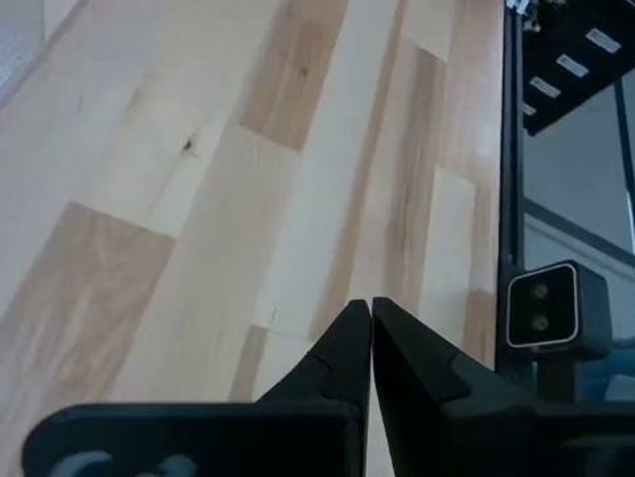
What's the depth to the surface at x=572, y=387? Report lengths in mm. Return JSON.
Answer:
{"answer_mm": 206}
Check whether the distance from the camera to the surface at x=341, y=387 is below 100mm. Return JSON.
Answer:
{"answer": true}
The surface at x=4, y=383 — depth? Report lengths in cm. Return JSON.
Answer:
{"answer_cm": 15.4}
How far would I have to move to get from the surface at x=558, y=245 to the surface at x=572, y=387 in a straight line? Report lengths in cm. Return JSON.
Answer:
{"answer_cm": 160.0}
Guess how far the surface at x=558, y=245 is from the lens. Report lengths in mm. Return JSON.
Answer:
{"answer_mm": 1595}
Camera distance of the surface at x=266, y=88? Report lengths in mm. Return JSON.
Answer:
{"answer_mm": 251}
